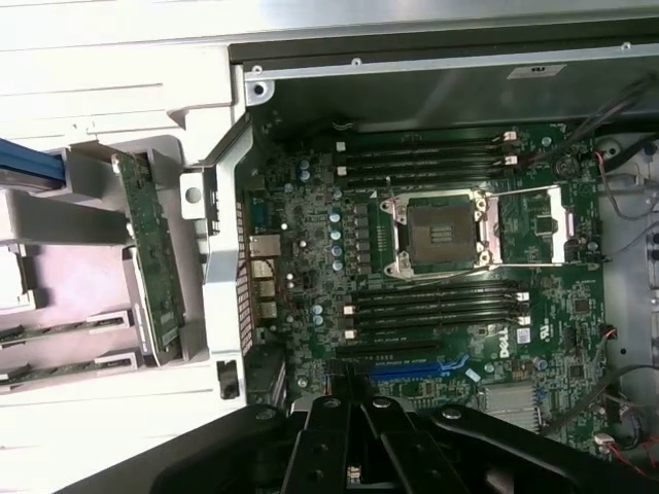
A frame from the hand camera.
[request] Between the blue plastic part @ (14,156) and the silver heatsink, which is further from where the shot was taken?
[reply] The silver heatsink, it's more distant.
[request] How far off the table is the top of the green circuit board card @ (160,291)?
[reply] Its top is 82 millimeters up.
